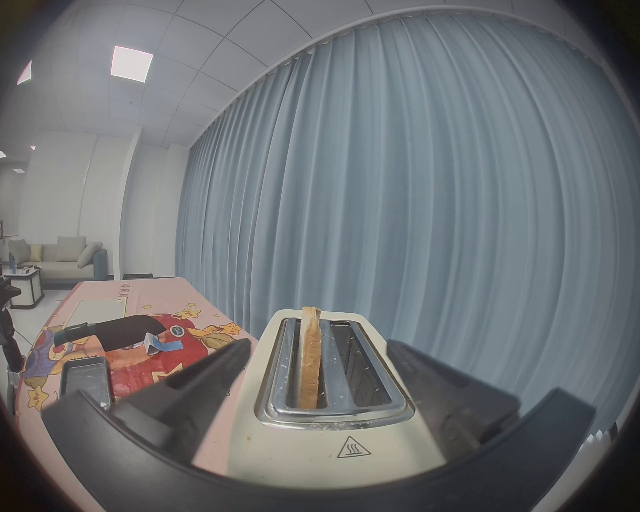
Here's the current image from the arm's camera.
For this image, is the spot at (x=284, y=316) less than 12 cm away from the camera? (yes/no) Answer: no
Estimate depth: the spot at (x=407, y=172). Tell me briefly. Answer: About 63.1 cm from the camera.
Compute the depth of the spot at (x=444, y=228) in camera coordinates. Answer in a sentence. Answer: The depth is 55.2 cm.
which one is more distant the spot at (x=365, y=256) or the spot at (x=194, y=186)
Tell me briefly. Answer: The spot at (x=194, y=186), I'd say.
